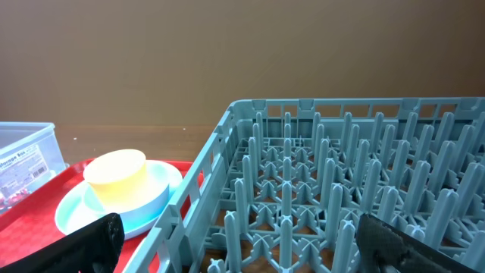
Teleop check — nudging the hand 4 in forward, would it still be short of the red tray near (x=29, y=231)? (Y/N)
Y.

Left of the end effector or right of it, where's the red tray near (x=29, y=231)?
Left.

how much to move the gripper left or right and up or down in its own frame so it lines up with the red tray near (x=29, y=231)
12.1 in to the left, then 8.0 in down.

